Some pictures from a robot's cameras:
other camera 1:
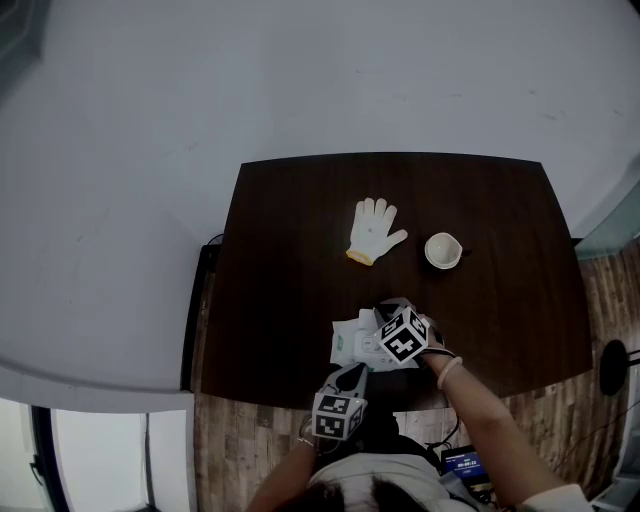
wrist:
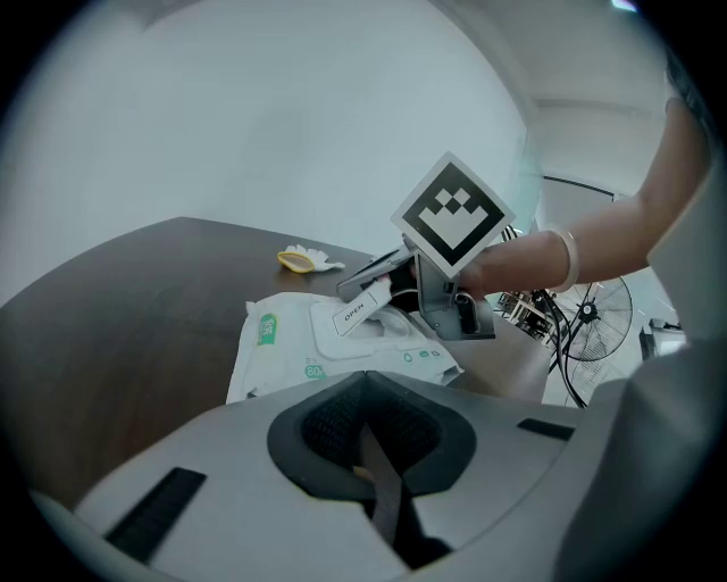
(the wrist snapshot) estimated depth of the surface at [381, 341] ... 14 cm
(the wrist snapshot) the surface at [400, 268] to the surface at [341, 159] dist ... 72 cm
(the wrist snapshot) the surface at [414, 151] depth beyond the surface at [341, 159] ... 11 cm
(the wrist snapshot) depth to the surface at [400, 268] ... 16 cm
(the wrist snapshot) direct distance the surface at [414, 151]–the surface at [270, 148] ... 68 cm
